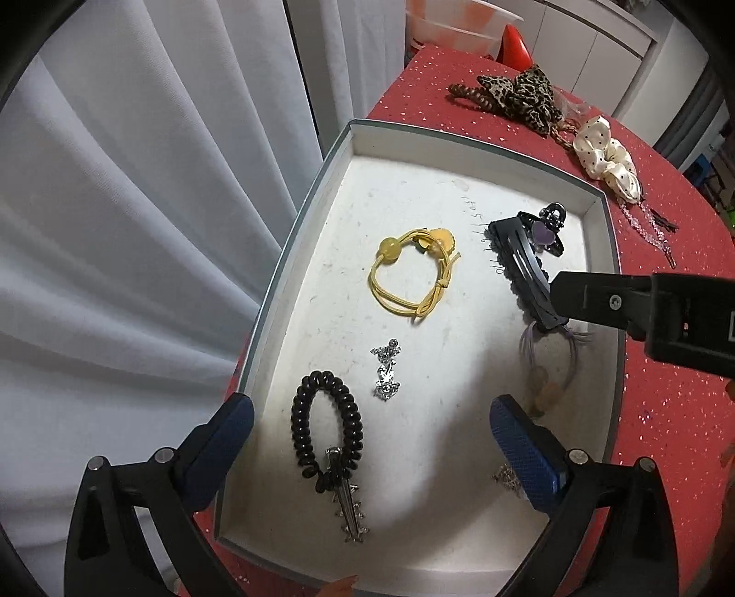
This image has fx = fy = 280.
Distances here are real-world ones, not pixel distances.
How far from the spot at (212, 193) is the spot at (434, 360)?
Straight line: 28.7 centimetres.

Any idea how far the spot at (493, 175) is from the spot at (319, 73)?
It's about 44.6 centimetres.

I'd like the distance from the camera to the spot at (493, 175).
The camera is 18.3 centimetres from the spot at (493, 175).

